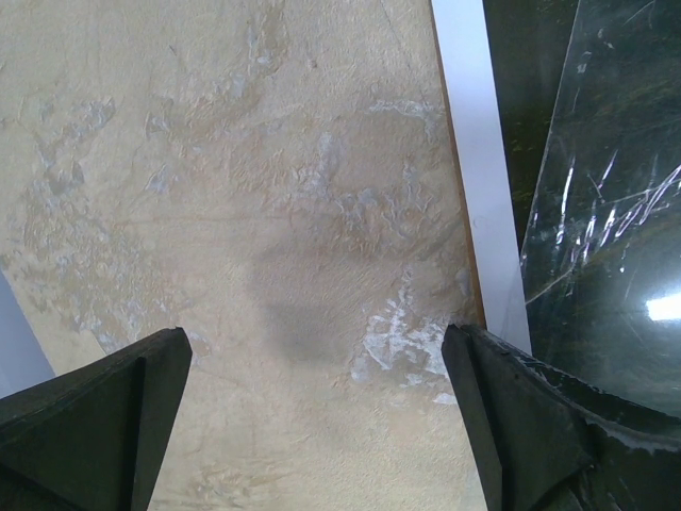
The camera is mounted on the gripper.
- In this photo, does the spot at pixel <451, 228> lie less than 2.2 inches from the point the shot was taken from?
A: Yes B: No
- B
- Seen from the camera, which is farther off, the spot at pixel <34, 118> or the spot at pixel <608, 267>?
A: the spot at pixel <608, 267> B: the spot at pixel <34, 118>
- B
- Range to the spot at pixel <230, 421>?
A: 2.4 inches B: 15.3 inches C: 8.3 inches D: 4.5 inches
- C
